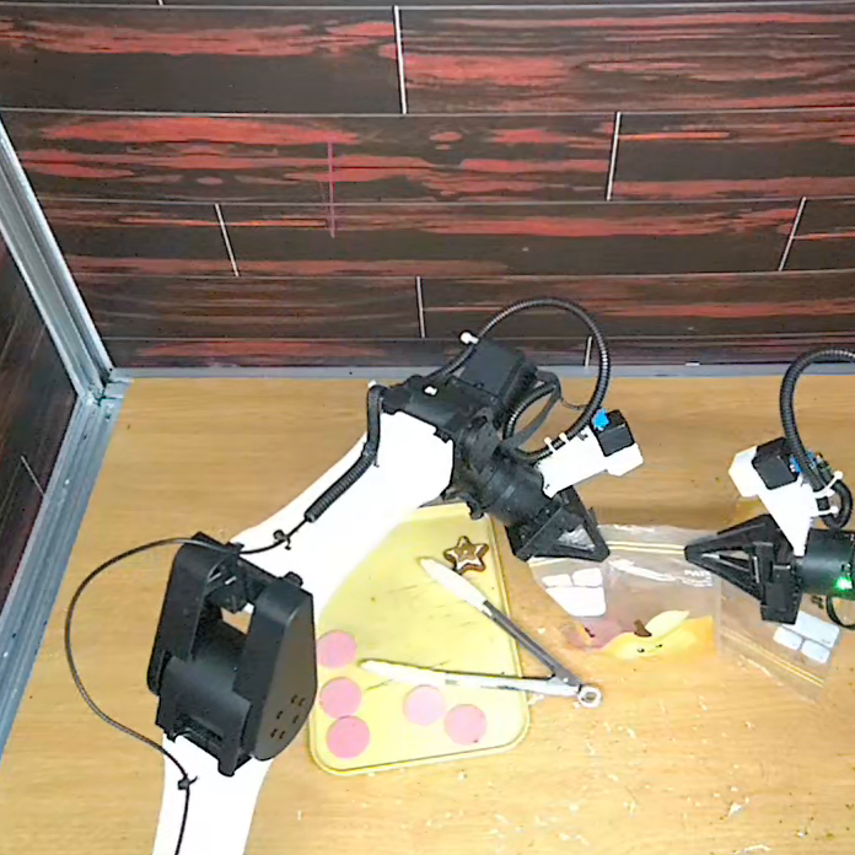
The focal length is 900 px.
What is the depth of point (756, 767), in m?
0.887
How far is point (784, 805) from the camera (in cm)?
86.4
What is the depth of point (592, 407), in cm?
76.2
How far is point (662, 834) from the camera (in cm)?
84.8
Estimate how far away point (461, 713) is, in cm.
92.1
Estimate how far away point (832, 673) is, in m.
0.942
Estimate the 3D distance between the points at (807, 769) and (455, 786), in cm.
34.9
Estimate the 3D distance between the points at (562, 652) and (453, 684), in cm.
12.3
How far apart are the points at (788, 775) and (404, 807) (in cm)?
37.5
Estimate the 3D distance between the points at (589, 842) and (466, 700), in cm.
18.0
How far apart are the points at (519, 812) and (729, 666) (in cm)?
27.1
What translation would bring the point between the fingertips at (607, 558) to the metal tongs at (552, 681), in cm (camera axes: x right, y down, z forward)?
-4.7, 13.1, 6.3
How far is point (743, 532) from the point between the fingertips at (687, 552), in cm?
6.1
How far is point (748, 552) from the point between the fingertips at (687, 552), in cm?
6.9
